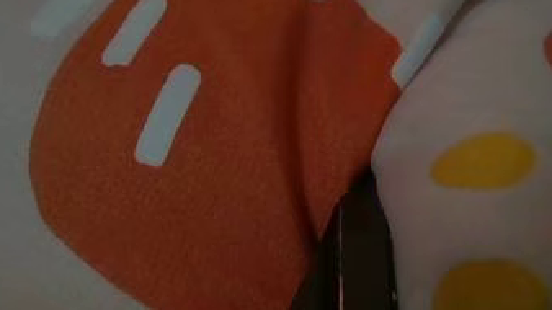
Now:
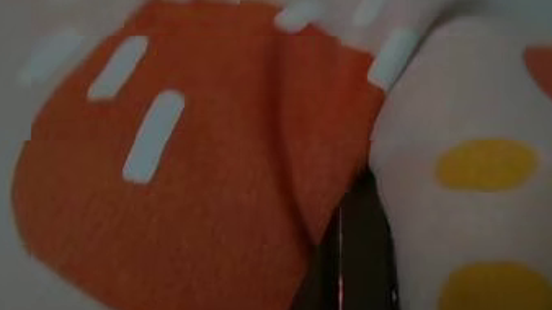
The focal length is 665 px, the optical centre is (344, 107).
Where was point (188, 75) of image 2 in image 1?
moved
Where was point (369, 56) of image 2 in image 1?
moved
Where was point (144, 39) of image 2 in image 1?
moved
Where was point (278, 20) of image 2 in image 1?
moved
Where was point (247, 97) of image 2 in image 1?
moved
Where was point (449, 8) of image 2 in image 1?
on the gripper
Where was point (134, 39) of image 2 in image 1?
moved
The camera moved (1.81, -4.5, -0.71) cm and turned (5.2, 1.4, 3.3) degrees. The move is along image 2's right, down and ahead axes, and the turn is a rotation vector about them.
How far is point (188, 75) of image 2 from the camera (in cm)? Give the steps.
In image 1: it moved, so can't triangulate
Depth by eye ≈ 11.0 cm
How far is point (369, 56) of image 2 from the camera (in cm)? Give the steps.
In image 1: it moved, so can't triangulate
Depth by eye ≈ 10.8 cm
